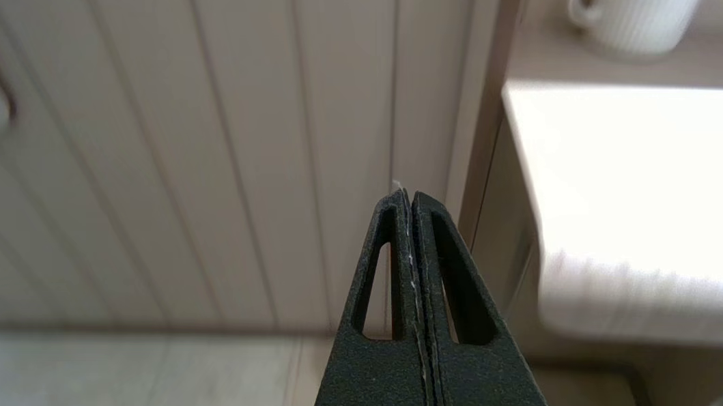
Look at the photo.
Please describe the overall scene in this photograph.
A closed black gripper points forward in the lower part of the view, with a pale, vertically grooved panel behind it and a light floor below. On the right is a light-coloured surface with a rounded edge, and part of a white mug is visible at the top right. The view is tilted at an angle, and the background is somewhat blurred.
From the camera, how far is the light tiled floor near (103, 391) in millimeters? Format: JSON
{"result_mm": 789}
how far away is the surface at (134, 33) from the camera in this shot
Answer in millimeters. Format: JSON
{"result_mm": 526}
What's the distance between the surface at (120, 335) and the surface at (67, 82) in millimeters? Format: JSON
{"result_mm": 518}
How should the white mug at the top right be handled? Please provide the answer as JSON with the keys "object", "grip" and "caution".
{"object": "white mug", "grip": "Grasp it gently by the handle or around the body.", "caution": "Keep it upright, as it may contain liquid, and avoid knocking it."}
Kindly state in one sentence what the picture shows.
The picture shows a black gripper with its fingers together in front of a pale grooved panel, with a light-coloured surface and part of a white mug to the right.
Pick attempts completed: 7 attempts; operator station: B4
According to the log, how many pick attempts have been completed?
7 attempts
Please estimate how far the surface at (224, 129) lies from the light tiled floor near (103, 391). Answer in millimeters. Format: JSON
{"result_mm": 555}
